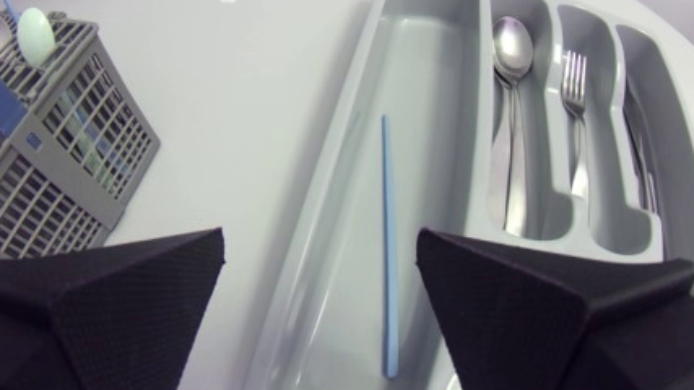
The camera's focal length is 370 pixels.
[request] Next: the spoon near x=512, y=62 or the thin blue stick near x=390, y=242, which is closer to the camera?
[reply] The closer one is the thin blue stick.
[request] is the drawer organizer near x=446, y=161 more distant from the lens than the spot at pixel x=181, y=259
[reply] yes
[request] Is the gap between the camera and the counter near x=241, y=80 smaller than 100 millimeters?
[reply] no
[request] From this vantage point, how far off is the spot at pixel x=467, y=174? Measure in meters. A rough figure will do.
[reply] 0.20 meters, roughly.
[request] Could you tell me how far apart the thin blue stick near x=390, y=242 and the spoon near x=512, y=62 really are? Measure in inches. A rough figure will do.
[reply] Around 7 inches.
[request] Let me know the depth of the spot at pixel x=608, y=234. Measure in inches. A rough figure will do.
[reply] Close to 8 inches.
